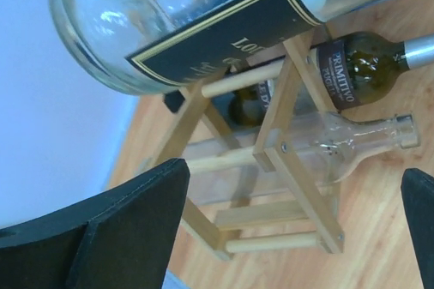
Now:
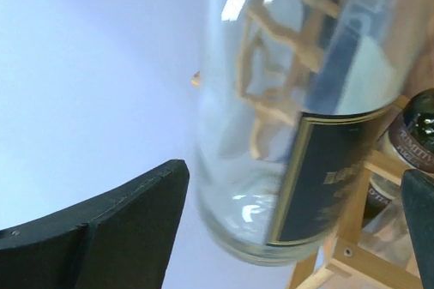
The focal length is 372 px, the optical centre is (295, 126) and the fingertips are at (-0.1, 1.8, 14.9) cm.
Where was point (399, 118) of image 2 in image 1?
[336, 43]
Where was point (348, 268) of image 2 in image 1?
[279, 163]
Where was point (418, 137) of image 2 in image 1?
[347, 70]
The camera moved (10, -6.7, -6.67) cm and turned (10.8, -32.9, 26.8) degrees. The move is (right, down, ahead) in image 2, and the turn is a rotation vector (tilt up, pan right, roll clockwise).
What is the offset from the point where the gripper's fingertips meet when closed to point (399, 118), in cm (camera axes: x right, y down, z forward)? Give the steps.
In image 1: (336, 43)
Lens distortion: small
With the camera's turn undone = (336, 43) rotated by (-10.8, 32.9, -26.8) degrees = (543, 35)
Shift in x = 543 - 399 = 144 px
Pixels from centre = 543 - 295 = 248 px
Depth = (focal length · move right - pixels from centre · move ahead) / shift = (372 · 10 - 248 · (-6.67)) / 144 = (3720 - (-1654.16)) / 144 = 5374.16 / 144 = 37.3 cm
Right of the camera = (x - centre x) · depth / focal length = (399 - 295) · 37.3 / 372 = 10.4 cm
Down from the camera = (y - centre y) · depth / focal length = (118 - 126) · 37.3 / 372 = -0.8 cm
Offset = (right, down, depth) - fingertips = (10.4, -0.8, 37.3) - (-0.1, 1.8, 14.9) = (10.5, -2.6, 22.4) cm
Between the fingers? no
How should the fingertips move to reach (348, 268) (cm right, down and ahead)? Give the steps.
In image 1: (279, 163)
Lens distortion: small
With the camera's turn undone = (279, 163) rotated by (-10.8, 32.9, -26.8) degrees = (553, 195)
Shift in x = 553 - 348 = 205 px
Pixels from centre = 553 - 295 = 258 px
Depth = (focal length · move right - pixels from centre · move ahead) / shift = (372 · 10 - 258 · (-6.67)) / 205 = (3720 - (-1720.86)) / 205 = 5440.86 / 205 = 26.5 cm
Right of the camera = (x - centre x) · depth / focal length = (348 - 295) · 26.5 / 372 = 3.8 cm
Down from the camera = (y - centre y) · depth / focal length = (268 - 126) · 26.5 / 372 = 10.1 cm
Offset = (right, down, depth) - fingertips = (3.8, 10.1, 26.5) - (-0.1, 1.8, 14.9) = (3.9, 8.3, 11.6) cm
Between the fingers? no
